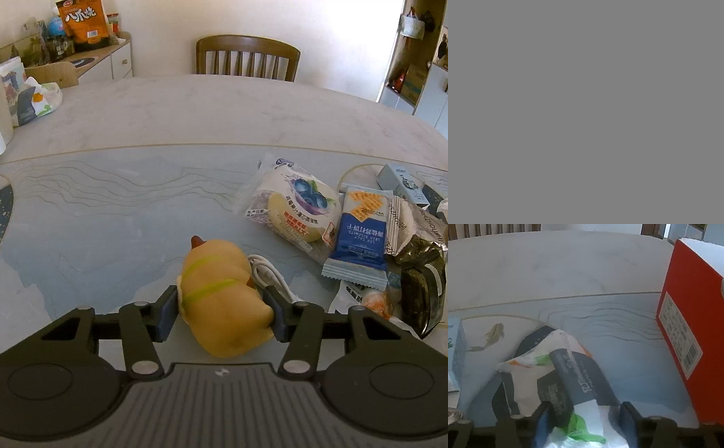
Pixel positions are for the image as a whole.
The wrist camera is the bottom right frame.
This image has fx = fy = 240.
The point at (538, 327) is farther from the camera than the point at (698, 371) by 7 centimeters.
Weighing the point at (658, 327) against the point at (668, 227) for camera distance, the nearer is the point at (658, 327).
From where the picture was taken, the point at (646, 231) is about 300 centimeters away.
